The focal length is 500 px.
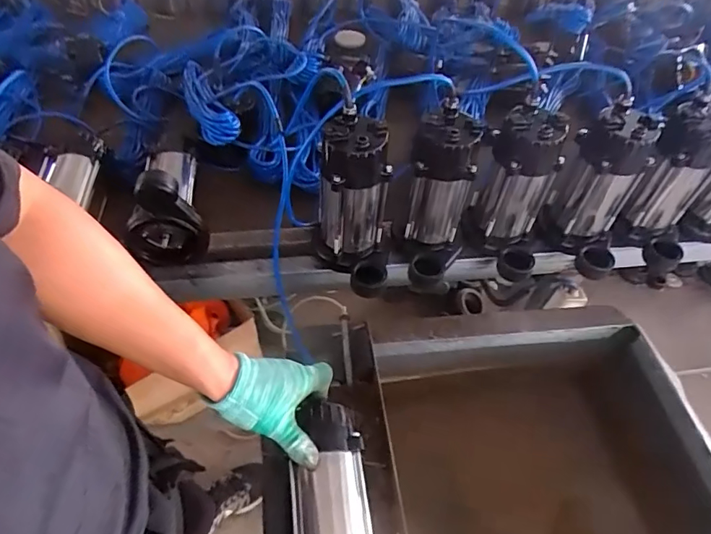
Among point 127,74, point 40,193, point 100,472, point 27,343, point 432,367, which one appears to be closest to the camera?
point 27,343

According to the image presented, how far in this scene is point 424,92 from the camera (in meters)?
1.085

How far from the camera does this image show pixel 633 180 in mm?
747

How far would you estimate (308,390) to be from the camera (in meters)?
0.538

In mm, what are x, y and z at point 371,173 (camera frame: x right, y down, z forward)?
(21, -124, 654)

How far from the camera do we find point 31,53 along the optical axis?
1.033 m

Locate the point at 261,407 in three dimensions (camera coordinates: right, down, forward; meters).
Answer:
(-0.095, 0.143, 0.502)

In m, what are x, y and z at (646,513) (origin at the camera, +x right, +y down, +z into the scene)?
(0.383, 0.324, 0.652)

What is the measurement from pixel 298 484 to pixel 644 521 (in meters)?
0.468

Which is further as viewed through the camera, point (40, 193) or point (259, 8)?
point (259, 8)

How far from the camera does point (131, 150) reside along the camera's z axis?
2.879ft

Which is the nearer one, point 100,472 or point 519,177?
point 100,472

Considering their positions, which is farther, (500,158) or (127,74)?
(127,74)

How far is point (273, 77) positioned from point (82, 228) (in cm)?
74.3

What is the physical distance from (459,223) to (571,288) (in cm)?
24.9

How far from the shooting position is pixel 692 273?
5.978 ft

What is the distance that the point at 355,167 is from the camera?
660 millimetres

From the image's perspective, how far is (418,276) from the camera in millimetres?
771

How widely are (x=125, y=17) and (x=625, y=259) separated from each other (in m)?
1.209

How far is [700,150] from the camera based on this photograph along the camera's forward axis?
28.87 inches

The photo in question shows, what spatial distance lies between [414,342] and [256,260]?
0.936 ft

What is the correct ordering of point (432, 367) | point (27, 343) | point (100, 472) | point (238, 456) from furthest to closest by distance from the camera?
point (238, 456)
point (432, 367)
point (100, 472)
point (27, 343)

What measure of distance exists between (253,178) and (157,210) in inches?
17.22
